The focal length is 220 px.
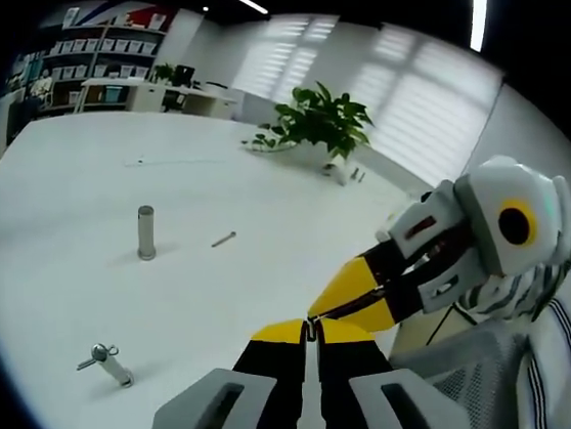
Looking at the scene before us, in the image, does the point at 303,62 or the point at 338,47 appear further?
the point at 303,62

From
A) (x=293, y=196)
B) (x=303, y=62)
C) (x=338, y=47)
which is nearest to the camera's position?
(x=293, y=196)

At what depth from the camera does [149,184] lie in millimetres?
351

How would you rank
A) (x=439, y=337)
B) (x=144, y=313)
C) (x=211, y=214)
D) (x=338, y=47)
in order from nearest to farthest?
(x=144, y=313) → (x=211, y=214) → (x=439, y=337) → (x=338, y=47)

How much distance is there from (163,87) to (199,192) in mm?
2592

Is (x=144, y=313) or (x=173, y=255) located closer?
(x=144, y=313)

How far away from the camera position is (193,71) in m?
2.790

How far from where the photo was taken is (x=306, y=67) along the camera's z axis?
264.3 cm

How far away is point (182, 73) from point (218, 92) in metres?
0.761

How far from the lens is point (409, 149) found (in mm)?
2000

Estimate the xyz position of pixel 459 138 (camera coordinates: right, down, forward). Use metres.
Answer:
(1.787, -0.836, 1.625)

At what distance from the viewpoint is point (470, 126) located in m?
1.521

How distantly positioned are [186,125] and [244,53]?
3886mm

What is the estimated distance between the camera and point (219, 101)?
8.958 ft

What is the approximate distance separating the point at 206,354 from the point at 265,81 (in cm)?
380.1

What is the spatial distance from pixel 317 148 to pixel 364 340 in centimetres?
84.6

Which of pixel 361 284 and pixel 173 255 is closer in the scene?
pixel 361 284

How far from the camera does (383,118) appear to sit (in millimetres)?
2130

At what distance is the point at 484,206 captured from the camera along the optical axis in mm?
86

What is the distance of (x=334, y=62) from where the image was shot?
7.816 feet

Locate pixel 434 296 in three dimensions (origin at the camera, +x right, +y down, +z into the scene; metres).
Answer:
(0.094, 0.052, 0.107)

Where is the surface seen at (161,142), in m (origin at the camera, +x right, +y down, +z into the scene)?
(-0.366, -0.210, 0.535)

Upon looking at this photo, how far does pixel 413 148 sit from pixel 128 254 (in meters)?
2.471
